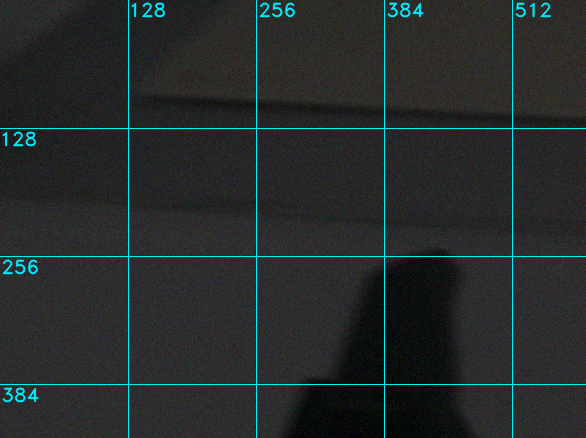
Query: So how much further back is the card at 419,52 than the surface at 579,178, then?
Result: About 9.5 cm further away.
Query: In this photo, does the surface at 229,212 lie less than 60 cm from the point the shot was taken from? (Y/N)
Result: Y.
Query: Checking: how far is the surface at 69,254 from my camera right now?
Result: It's about 28.6 cm away.
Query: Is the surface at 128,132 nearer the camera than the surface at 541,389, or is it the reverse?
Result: Going with the surface at 541,389.
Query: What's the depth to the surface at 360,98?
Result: The camera is 34.9 cm from the surface at 360,98.
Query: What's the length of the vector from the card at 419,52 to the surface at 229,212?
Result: I get 12.9 cm.
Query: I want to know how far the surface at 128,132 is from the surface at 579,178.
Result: Approximately 16.2 cm.
